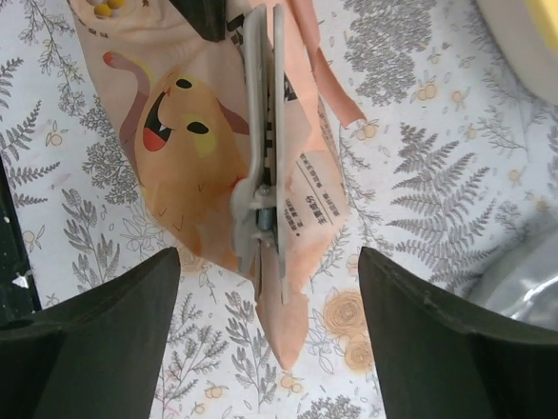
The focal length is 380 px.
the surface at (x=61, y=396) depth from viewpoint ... 6.7 cm
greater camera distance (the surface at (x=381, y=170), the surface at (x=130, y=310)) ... The surface at (x=381, y=170)
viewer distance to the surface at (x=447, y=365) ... 7.6 cm
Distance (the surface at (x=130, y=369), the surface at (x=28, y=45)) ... 25.0 cm
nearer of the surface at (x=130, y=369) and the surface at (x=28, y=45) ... The surface at (x=130, y=369)
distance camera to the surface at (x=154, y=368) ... 12.0 cm
